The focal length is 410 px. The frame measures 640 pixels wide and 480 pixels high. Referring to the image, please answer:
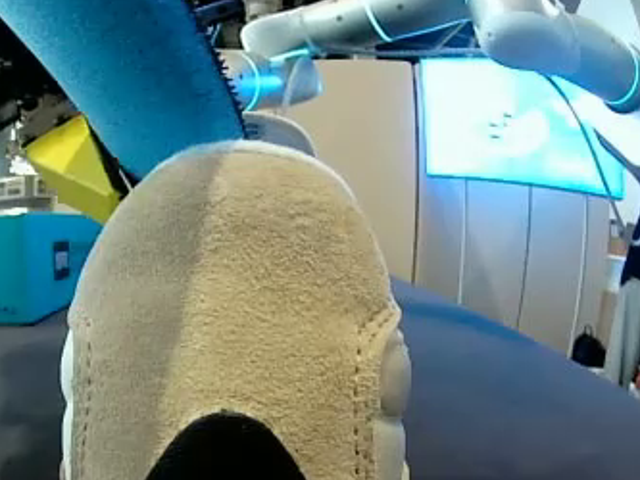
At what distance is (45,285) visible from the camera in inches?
17.20

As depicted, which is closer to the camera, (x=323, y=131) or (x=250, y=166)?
(x=250, y=166)

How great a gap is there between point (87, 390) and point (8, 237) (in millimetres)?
449

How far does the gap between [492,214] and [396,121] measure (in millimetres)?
810

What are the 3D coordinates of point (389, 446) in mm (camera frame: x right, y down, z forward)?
(16, 41, 75)

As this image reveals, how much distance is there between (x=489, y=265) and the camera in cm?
242.6

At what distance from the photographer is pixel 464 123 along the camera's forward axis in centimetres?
195.5

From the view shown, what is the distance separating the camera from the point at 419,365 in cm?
35.4

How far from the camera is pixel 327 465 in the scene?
6.7cm

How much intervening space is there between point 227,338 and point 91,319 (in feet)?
0.096

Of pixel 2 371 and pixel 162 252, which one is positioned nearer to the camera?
pixel 162 252

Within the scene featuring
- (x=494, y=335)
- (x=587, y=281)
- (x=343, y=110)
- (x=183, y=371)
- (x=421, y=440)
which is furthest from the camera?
(x=587, y=281)

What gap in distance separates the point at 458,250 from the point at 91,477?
7.983 ft

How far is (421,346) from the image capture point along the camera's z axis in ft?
1.368

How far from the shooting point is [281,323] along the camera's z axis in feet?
0.246

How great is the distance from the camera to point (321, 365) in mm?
74

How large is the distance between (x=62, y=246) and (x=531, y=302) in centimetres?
267.8

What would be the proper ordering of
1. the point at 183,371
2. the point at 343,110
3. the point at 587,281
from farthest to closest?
the point at 587,281 > the point at 343,110 > the point at 183,371

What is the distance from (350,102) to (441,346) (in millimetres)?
2065

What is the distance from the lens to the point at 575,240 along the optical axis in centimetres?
242.8

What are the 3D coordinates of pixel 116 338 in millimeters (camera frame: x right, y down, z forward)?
(-39, 18, 70)

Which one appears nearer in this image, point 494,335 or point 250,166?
point 250,166

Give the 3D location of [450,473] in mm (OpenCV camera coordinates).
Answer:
(74, 115, 179)
